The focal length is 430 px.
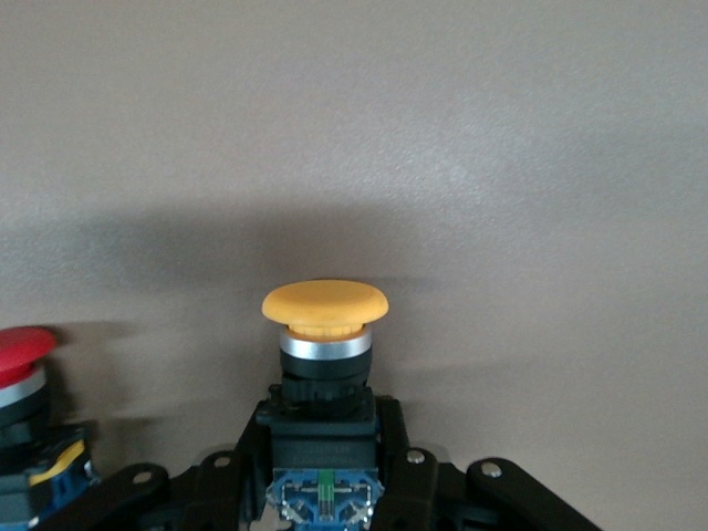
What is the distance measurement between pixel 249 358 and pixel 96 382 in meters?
0.057

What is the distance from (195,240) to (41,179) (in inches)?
2.21

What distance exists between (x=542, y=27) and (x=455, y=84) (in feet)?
0.117

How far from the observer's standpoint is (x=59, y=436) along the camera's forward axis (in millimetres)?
151

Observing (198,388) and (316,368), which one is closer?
(316,368)

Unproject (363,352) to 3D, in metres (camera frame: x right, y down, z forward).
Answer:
(0.002, 0.027, 0.136)

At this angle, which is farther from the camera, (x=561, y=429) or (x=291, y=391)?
(x=561, y=429)

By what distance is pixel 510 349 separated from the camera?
0.527ft

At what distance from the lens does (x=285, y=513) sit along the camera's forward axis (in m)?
0.136

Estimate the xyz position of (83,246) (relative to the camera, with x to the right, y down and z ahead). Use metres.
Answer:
(-0.097, -0.007, 0.150)

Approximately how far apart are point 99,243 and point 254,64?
83 mm

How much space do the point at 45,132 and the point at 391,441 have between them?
15.4 centimetres

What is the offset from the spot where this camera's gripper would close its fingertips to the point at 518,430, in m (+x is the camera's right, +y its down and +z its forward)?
(0.073, 0.004, 0.001)

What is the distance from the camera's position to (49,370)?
0.157m

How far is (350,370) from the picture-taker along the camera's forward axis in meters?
0.134

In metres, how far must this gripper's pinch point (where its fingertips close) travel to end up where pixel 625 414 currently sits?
0.116

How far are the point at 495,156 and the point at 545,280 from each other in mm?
49

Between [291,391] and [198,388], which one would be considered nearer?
[291,391]

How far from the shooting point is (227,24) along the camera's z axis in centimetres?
14.2

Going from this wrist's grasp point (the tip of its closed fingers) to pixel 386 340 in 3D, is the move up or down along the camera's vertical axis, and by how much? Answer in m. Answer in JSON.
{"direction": "up", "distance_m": 0.033}

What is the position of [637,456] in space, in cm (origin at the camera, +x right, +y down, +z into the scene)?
(11.2, 7.5, 16.8)

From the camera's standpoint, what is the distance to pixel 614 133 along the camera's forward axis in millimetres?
151

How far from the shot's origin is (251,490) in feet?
0.397

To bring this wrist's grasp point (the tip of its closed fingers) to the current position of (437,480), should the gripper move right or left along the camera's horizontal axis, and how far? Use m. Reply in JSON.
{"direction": "right", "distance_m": 0.031}

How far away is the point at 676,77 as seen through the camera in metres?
0.149
